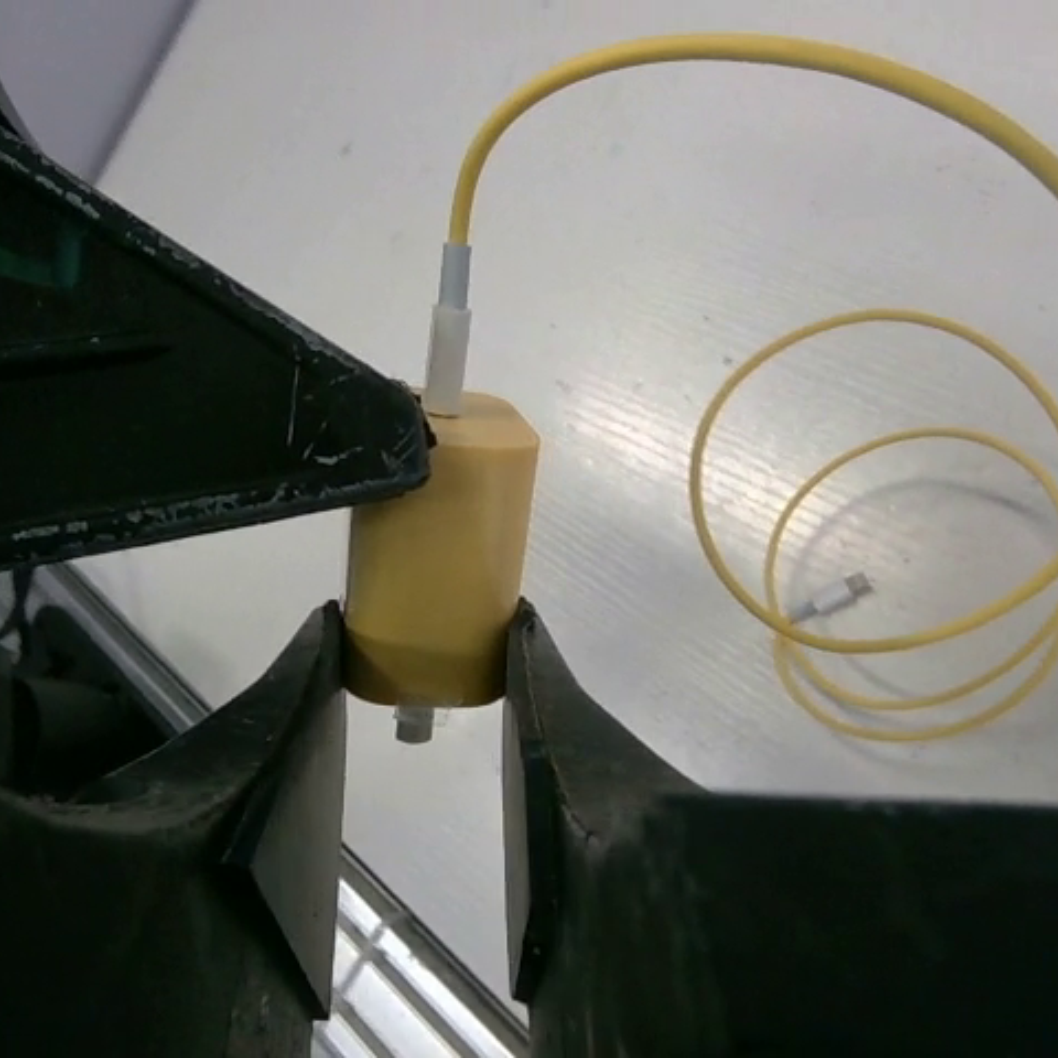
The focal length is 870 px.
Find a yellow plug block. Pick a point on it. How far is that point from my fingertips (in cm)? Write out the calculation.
Where the fingertips would meet: pixel (429, 632), depth: about 14.9 cm
Yellow plug block: pixel (435, 552), depth: about 12.5 cm
Ahead = object depth - fingertip depth = 12.5 - 14.9 = -2.4 cm
Right of the fingertips: about 0.2 cm
Down from the fingertips: about -1.5 cm
Total distance = sqrt(ahead^2 + right^2 + down^2) = sqrt((-2.4)^2 + 0.2^2 + (-1.5)^2) = 2.8 cm
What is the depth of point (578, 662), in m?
0.375
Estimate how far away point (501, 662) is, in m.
0.133
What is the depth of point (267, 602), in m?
0.468
